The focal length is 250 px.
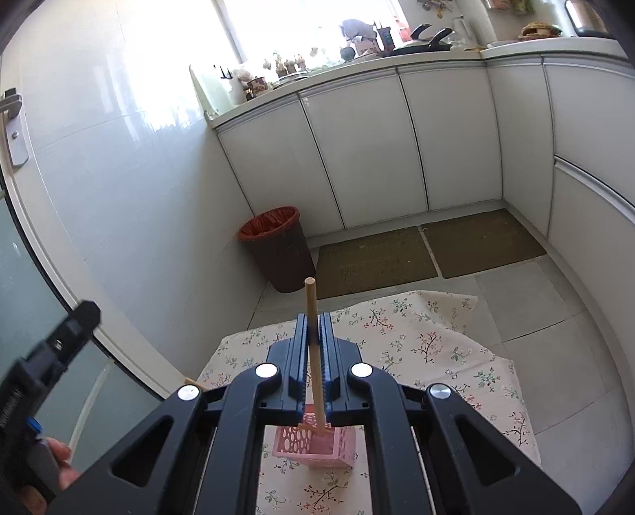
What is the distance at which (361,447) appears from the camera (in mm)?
274

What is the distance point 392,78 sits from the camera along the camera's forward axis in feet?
2.44

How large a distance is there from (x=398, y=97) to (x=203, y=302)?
102.6 cm

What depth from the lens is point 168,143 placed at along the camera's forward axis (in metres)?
0.68

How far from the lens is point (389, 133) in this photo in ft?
2.89

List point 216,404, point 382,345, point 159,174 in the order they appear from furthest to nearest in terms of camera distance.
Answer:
point 159,174 → point 382,345 → point 216,404

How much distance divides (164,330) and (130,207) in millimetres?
346

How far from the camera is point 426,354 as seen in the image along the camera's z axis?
36.5 cm

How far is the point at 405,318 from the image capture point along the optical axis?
0.43 metres

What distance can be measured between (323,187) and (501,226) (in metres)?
0.84

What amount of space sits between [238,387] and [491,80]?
1.20 meters

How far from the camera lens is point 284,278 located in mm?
1030

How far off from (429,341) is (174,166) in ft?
2.85

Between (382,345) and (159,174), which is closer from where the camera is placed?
(382,345)

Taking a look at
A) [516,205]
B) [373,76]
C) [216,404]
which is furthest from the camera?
[516,205]

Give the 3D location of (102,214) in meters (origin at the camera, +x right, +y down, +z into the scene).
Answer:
(-0.519, -0.105, 0.435)

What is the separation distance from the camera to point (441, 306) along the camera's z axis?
475 mm

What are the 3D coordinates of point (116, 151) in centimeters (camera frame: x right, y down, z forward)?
(-54.6, -29.4, 47.4)

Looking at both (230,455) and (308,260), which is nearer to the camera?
(230,455)

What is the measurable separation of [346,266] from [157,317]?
76.4 cm

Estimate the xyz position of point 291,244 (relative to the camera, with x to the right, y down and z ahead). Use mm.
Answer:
(-98, -49, 958)

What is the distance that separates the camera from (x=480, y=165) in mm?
881
